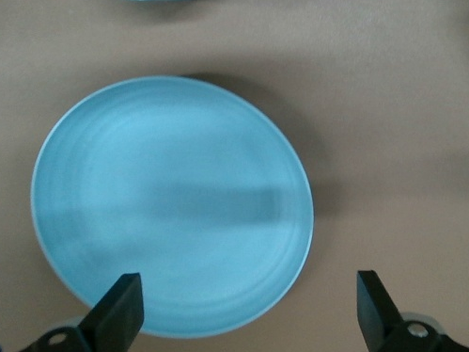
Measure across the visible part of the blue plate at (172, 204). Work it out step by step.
Physical size ≈ 20.6 cm
Opposite edges: (43, 144), (303, 267)
Size in pixels = √((303 - 43)² + (267 - 144)²) = 288 px
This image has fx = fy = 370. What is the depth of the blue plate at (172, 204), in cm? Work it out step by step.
Depth = focal length · physical size / size in pixels = 370 · 20.6 / 288 = 26.5 cm
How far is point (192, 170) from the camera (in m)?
0.274
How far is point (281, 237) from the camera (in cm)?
28.1
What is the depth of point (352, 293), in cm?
29.5
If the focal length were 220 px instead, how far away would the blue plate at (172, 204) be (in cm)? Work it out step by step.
Depth = focal length · physical size / size in pixels = 220 · 20.6 / 288 = 15.7 cm
